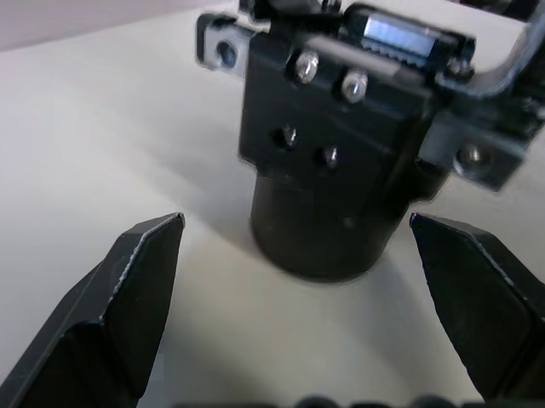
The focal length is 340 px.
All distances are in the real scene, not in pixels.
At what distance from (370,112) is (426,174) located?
0.074 ft

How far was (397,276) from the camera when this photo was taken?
4.09 inches

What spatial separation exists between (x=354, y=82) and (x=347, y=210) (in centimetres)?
2.7

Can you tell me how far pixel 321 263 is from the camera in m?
0.095

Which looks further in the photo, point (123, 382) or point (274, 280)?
point (274, 280)

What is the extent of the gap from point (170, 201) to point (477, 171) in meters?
0.090

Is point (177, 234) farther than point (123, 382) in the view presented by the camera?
Yes

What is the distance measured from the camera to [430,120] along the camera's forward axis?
6.1cm

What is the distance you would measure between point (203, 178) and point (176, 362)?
65mm

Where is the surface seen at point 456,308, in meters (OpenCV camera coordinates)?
(0.042, 0.024, 0.076)

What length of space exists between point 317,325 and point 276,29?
73 mm

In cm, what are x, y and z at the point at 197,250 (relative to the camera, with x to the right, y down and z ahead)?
(-2.3, 1.5, 10.3)

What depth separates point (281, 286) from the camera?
99mm

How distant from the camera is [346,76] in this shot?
0.198ft

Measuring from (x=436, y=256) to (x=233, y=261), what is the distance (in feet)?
0.185

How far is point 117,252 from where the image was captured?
0.071 metres

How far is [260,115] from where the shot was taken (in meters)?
0.072

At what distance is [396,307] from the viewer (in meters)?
0.096

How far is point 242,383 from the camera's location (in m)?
0.078

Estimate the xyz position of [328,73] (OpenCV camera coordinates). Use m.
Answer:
(0.010, -0.024, 0.061)

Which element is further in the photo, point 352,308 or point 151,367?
point 352,308
